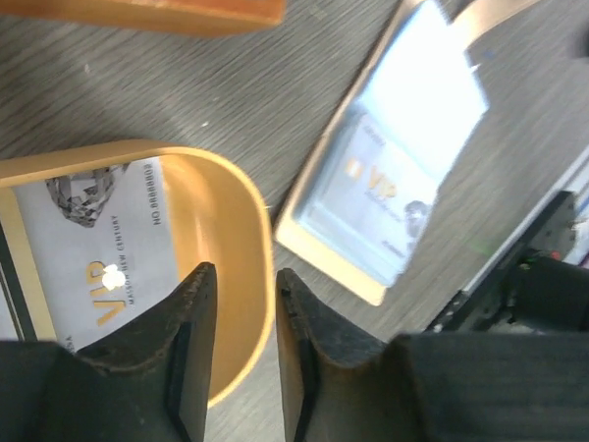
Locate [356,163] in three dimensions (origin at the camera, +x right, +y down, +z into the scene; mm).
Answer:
(32, -30, 227)

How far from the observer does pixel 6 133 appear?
0.441ft

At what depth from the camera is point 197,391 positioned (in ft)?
0.314

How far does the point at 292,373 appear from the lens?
0.086 m

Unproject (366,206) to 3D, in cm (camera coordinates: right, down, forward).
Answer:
(3.9, -0.8, 23.8)

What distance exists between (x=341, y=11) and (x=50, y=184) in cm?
15.6

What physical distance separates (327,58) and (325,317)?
6.13 inches

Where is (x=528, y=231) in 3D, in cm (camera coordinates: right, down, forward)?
(20.5, 0.9, 39.5)

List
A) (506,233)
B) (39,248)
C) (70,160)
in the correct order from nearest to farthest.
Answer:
(70,160) → (39,248) → (506,233)

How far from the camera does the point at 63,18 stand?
0.132m

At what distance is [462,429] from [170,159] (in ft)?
0.509

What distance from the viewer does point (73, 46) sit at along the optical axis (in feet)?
0.462

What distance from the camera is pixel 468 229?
0.337 metres

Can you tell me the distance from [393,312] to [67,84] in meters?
0.245

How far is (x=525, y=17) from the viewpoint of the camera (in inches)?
12.23

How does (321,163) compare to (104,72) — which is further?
(321,163)

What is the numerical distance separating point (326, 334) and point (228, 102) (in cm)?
12.9

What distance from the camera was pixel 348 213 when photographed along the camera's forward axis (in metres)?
0.232

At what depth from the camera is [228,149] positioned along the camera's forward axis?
0.622 feet

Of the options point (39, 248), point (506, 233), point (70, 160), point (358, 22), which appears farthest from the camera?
point (506, 233)

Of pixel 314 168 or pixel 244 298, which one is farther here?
pixel 314 168

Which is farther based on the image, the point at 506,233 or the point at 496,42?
the point at 506,233

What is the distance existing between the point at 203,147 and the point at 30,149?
0.222 feet
